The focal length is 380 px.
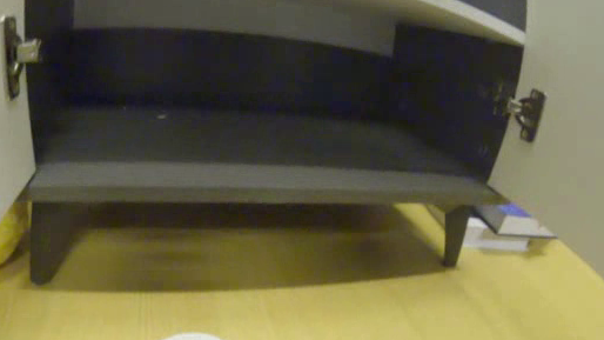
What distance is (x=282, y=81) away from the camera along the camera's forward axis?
0.519m

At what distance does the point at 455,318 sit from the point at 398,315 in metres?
0.070

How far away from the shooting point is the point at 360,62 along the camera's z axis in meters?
0.554

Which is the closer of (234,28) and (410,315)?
(410,315)

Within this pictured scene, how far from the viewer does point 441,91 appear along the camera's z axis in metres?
0.489

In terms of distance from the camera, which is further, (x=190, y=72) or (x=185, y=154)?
(x=190, y=72)

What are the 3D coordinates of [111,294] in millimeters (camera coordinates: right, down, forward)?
(-157, 120, 270)

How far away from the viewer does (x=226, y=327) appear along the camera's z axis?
270 mm

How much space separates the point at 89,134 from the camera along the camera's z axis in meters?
0.313

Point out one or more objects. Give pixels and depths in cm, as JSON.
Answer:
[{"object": "floor", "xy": [347, 334], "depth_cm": 29.2}]

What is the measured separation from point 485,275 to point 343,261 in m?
0.201

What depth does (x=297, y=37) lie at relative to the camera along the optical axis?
1.682 ft

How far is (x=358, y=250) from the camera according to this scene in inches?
16.44

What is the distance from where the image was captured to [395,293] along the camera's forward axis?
357 mm

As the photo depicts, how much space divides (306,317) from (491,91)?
34.6 centimetres

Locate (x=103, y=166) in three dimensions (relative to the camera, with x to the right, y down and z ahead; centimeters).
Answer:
(-14.7, -0.5, 25.4)

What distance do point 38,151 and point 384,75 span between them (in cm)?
49.6

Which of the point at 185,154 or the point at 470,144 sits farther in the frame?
the point at 470,144
